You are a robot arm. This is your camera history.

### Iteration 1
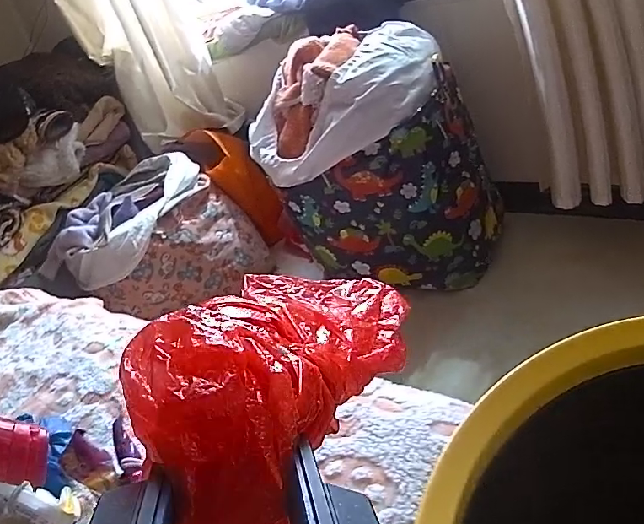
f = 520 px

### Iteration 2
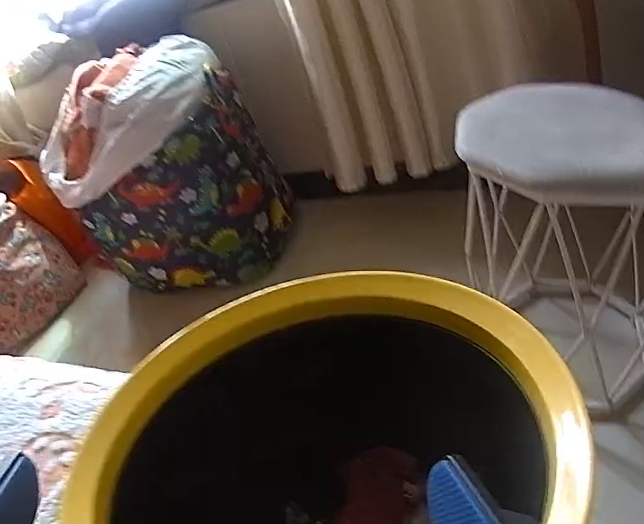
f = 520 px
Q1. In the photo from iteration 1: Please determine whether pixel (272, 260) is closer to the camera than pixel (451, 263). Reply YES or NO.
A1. NO.

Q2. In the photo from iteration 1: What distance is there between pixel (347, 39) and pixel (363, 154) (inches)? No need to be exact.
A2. They're about 12 inches apart.

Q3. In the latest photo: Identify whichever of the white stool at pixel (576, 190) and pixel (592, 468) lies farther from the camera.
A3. The white stool at pixel (576, 190) lies farther out.

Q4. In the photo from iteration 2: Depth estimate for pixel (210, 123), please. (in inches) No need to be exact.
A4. It's roughly 44 inches from the lens.

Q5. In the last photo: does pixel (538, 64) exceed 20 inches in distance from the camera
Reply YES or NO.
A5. YES.

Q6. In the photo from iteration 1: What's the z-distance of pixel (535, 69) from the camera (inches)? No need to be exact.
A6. 41 inches from the camera.

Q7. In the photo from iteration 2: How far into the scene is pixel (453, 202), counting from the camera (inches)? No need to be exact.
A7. It's 53 inches away.

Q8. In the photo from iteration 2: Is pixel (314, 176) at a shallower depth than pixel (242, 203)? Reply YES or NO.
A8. NO.

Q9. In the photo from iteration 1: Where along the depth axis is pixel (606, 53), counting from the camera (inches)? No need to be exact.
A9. Looks like 37 inches.

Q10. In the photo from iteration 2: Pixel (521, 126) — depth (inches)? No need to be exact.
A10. 26 inches.

